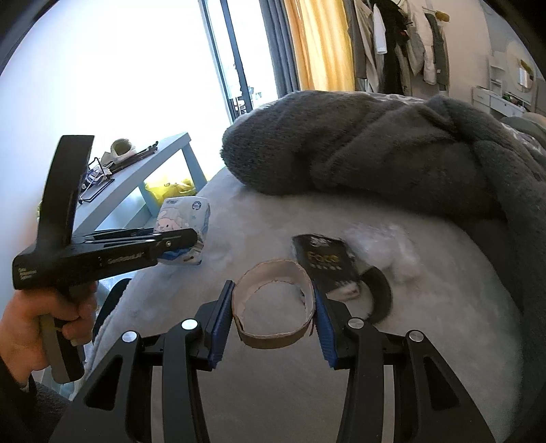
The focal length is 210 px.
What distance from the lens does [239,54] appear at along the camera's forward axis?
61.78 inches

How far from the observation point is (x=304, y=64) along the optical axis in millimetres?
1314

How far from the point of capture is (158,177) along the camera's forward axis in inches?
43.54

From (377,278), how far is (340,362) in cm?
11.4

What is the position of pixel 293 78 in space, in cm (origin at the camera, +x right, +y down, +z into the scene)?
(17.4, -127.8, 142.2)

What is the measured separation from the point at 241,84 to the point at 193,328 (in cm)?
238.2

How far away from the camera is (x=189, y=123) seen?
149.4 cm

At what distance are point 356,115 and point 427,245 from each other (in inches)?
7.21

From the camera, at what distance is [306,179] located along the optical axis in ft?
0.890

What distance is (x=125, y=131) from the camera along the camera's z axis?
3.006 ft

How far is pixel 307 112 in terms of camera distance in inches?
8.63

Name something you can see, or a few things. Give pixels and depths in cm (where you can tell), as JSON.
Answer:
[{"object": "torn cardboard tape ring", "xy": [273, 341]}, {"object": "pack", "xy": [186, 214], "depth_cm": 20.7}, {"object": "black packet", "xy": [327, 266], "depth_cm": 18.3}, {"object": "crumpled white wrapper", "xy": [385, 251], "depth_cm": 16.0}]

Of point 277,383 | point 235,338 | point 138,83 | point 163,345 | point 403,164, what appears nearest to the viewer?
point 163,345

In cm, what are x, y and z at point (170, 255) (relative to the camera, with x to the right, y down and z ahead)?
(-9.9, 2.4, 18.5)

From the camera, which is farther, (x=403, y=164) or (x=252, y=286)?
(x=403, y=164)

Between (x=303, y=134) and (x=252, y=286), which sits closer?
(x=252, y=286)

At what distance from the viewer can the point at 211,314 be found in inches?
3.46

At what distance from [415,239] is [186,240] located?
24.9 cm
